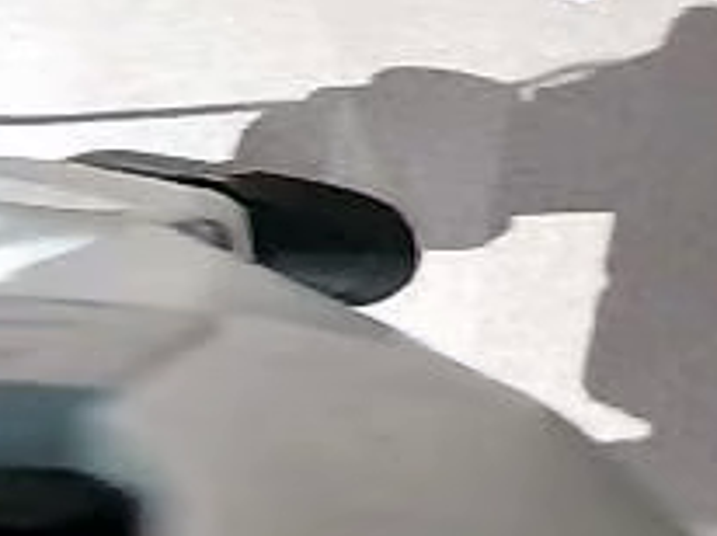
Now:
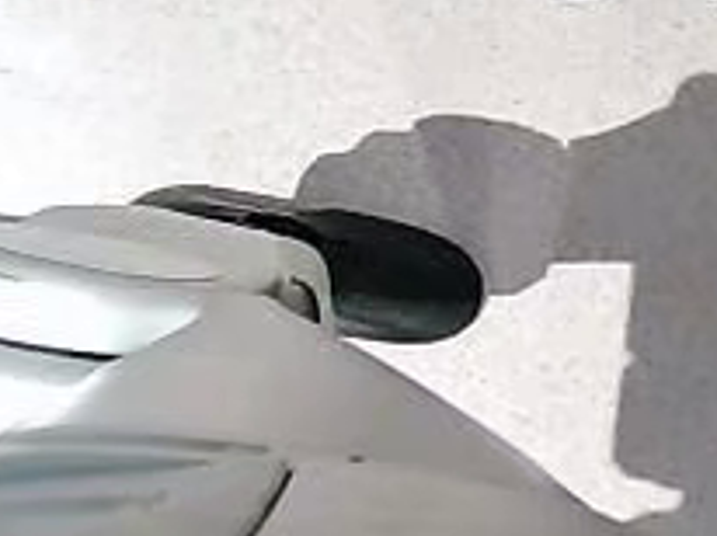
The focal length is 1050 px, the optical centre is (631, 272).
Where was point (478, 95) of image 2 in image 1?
[404, 46]
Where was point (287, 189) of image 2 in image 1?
[212, 154]
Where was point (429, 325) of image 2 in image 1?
[362, 286]
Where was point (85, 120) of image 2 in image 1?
out of view
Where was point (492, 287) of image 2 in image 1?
[433, 244]
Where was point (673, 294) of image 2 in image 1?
[618, 241]
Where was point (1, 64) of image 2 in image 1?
out of view
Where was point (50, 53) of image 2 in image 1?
out of view
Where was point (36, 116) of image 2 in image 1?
out of view
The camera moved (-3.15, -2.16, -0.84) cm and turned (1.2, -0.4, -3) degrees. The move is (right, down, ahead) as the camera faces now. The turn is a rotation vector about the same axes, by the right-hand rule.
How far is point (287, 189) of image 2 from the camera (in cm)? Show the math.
In image 1: (212, 154)
Lens distortion: small
Without the rotation = (212, 154) rotated by (-1.2, 0.4, 3) degrees = (228, 155)
Disparity in x = 228 - 287 = -59 px
Pixels from centre = 228 - 631 = -403 px
Depth = (focal length * move right - pixels from centre * move ahead) / disparity = (1050 * (-3.15) - (-403) * (-0.84)) / (-59) = (-3307.5 - 338.52) / (-59) = -3646.02 / (-59) = 61.8 cm
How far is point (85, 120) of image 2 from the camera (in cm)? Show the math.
In image 1: out of view, so can't triangulate
Estimated depth ≈ 59.4 cm
